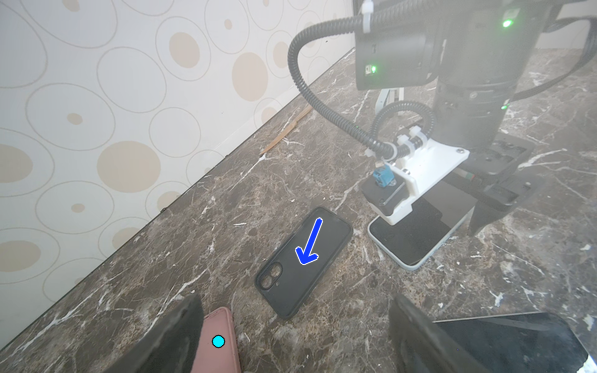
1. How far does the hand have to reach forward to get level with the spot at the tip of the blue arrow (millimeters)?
~161 millimeters
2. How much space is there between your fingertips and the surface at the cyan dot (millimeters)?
~241 millimeters
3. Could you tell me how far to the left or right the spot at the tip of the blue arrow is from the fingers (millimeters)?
14 millimeters to the right
